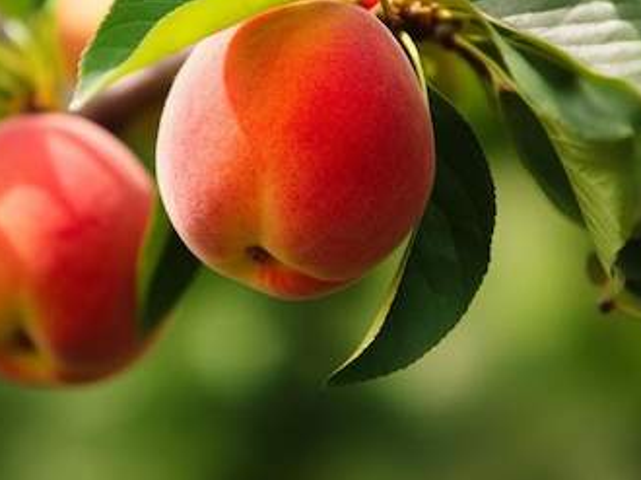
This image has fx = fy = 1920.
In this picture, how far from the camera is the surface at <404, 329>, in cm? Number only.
45.4
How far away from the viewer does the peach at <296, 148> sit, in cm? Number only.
43.3
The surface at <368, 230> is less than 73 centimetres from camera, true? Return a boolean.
true
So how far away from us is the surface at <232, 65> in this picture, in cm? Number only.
44.3
